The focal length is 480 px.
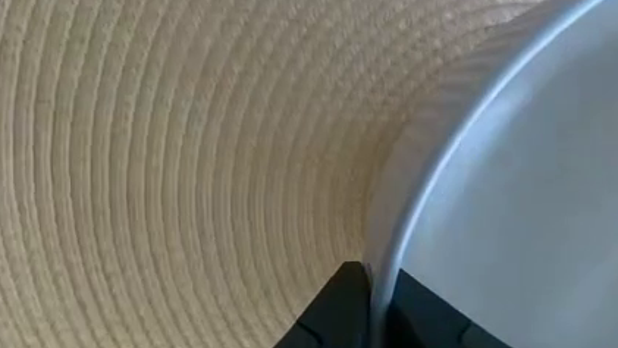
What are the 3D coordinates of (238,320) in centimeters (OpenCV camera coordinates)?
(-2.4, 5.1, 16.3)

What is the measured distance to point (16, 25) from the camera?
5.08 inches

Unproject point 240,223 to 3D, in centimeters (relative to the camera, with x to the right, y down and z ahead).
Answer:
(-2.2, 1.6, 15.4)

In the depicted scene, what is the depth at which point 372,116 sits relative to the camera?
0.500 feet

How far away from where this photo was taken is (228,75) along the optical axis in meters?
0.141

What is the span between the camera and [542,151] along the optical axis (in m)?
0.124

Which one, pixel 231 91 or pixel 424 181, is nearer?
pixel 424 181

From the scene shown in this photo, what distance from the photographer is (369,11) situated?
0.470 ft

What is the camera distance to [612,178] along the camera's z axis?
0.423 ft

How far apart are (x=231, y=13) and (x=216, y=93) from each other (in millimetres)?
22

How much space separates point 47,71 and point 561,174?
142 millimetres

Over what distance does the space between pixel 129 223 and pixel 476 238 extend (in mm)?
102

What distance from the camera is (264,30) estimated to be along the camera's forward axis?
13.9 centimetres

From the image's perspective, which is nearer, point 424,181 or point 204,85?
point 424,181

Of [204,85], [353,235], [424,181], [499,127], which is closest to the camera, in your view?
[424,181]

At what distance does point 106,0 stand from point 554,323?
0.508 ft

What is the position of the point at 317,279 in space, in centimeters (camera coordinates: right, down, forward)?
(0.3, 3.7, 16.4)

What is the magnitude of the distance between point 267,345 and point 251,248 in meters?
0.038

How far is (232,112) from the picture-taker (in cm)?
14.4

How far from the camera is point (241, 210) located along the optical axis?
153 millimetres

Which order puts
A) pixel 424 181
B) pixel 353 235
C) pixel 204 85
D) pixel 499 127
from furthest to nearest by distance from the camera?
pixel 353 235
pixel 204 85
pixel 499 127
pixel 424 181

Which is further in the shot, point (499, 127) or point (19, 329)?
point (19, 329)

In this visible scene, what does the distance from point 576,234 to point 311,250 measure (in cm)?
8.1
